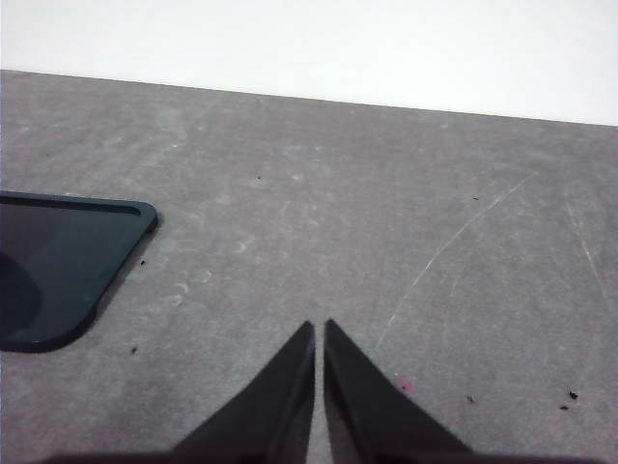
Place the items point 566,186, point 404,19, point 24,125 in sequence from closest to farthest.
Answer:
point 566,186, point 24,125, point 404,19

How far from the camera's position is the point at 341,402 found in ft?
0.293

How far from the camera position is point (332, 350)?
101 mm

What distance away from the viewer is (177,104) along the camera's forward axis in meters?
0.612

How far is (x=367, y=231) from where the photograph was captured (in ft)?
1.230

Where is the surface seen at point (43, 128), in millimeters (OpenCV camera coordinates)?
(-321, -121, 515)

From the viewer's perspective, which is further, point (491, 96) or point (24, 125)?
point (491, 96)

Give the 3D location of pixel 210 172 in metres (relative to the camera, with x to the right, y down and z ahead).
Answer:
(-0.110, -0.060, 0.448)

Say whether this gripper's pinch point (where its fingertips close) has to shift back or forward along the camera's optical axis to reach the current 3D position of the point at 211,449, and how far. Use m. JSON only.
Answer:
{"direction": "back", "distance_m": 0.056}

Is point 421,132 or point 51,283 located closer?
point 51,283

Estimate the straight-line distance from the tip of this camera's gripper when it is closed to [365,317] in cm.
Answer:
17.0

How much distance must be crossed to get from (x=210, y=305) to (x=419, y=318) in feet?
0.456

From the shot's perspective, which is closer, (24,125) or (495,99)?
(24,125)

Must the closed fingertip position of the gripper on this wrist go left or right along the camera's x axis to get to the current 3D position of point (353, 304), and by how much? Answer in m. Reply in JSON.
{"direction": "right", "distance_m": 0.024}

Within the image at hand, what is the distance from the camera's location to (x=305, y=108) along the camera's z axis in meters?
0.634

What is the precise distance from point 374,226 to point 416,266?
6.0 centimetres

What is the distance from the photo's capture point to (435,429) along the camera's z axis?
0.072m

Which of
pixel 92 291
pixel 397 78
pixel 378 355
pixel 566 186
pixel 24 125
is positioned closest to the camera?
pixel 378 355

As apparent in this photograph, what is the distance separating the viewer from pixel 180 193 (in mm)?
408

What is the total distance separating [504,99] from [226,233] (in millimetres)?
490

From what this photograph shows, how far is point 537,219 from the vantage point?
0.409 meters

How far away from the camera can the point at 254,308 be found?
289 millimetres

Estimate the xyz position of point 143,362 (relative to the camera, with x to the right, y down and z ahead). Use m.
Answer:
(-0.098, 0.075, 0.248)

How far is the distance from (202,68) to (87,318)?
494mm

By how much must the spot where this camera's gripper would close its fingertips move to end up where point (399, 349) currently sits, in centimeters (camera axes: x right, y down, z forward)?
(5.0, 4.3, 14.4)

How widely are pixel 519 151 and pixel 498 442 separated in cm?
42.0
